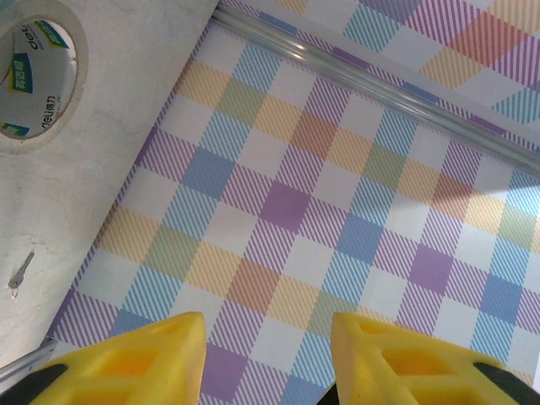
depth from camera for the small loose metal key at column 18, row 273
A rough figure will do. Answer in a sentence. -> The range from the camera to the small loose metal key at column 18, row 273 is 37 centimetres.
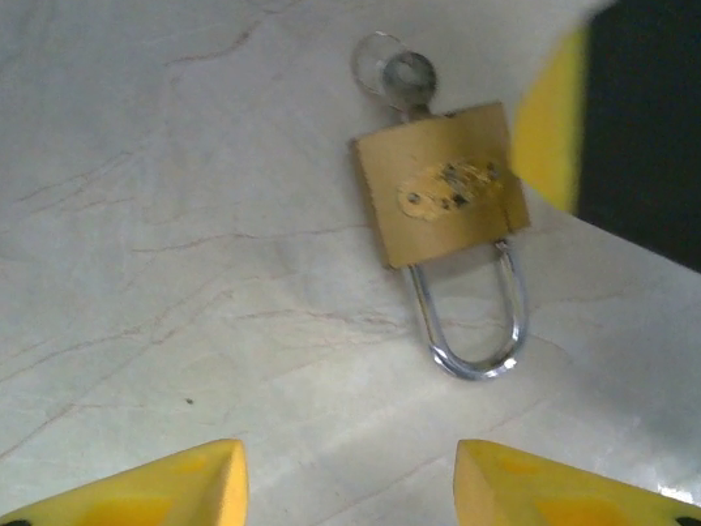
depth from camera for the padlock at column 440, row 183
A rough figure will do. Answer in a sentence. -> The range from the camera to the padlock at column 440, row 183 is 15 centimetres.
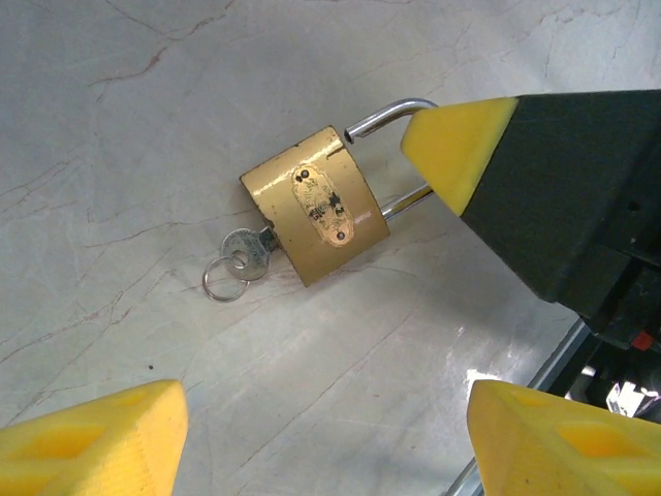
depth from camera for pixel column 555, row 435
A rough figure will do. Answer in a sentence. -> The range from the camera to pixel column 555, row 435 is 7 centimetres.
